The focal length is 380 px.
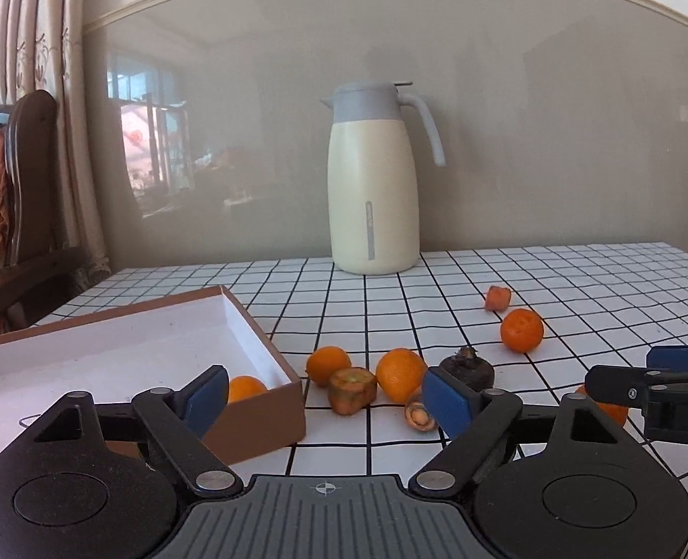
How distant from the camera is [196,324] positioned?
0.371m

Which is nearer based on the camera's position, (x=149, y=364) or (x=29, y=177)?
(x=149, y=364)

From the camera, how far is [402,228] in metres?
0.510

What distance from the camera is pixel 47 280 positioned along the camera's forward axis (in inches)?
20.56

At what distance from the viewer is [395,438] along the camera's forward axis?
22.2cm

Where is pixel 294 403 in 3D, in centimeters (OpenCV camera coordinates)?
(-2.8, 7.3, 21.1)

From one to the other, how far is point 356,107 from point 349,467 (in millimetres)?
431

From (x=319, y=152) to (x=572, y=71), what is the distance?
0.511 m

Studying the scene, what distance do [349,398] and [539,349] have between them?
18.4 centimetres

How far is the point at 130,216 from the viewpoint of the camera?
25.83 inches

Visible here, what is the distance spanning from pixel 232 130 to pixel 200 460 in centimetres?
63.6

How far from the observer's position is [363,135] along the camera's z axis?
47.2 cm

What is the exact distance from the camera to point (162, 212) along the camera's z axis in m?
0.652

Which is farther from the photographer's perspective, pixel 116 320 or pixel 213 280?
pixel 213 280

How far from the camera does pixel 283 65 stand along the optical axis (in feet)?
1.851

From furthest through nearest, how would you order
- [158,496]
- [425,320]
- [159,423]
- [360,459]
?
1. [425,320]
2. [360,459]
3. [159,423]
4. [158,496]

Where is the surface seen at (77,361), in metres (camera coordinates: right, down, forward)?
(-0.274, 0.085, 0.309)

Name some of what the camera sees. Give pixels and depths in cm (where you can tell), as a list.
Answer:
- white black-gridded worktop [578, 286]: 42.7 cm
- box [254, 417]: 20.0 cm
- round orange mandarin [246, 387]
- grey lid [366, 105]: 46.2 cm
